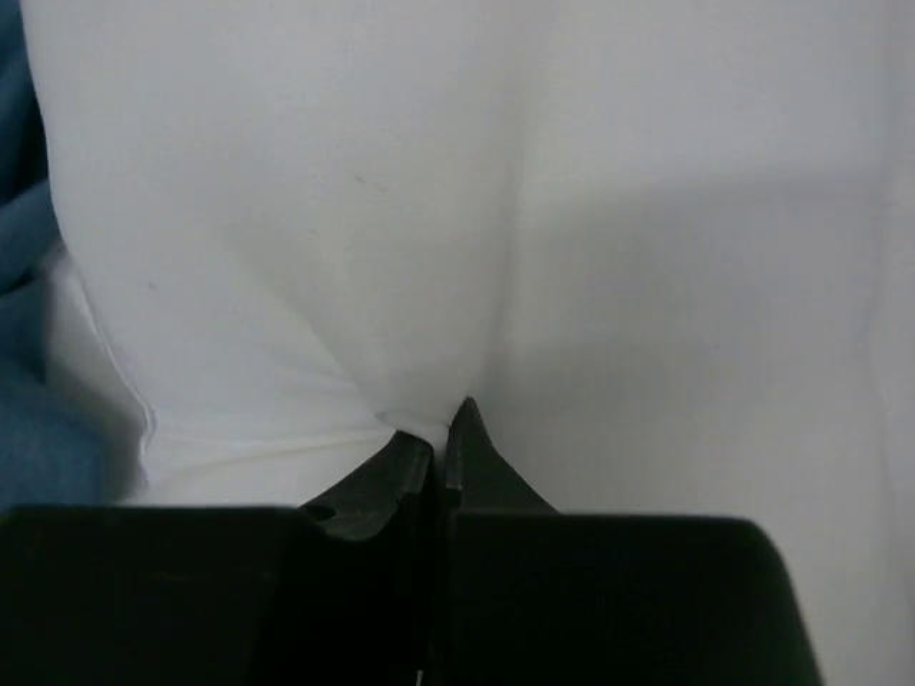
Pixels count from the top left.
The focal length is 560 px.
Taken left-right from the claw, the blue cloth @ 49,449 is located 19.4 cm to the left.
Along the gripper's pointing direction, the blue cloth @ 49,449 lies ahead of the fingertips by 4.6 cm.
